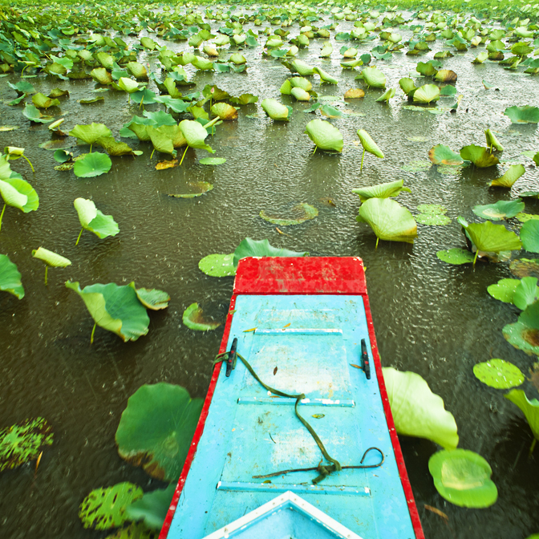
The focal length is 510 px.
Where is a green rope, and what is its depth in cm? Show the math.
Pixel: (311, 431)
Edge pixels: (237, 352), (337, 471)
Apparent size = sqrt((337 - 237)^2 + (471 - 352)^2) = 155 px
Physical size ≈ 60.7 cm
Distance from the camera = focal length * physical size / apparent size = 510 * 60.7 / 155 = 199.7 cm
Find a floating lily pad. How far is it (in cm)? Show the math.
Pixel: (158, 429)
Edge pixels: (147, 473), (169, 384)
Apparent size = sqrt((169 - 147)^2 + (473 - 384)^2) = 92 px
Physical size ≈ 43.8 cm
Distance from the camera = focal length * physical size / apparent size = 510 * 43.8 / 92 = 242.8 cm
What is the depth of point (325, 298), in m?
2.87
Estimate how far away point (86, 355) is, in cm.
300.4
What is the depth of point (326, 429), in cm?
216.6
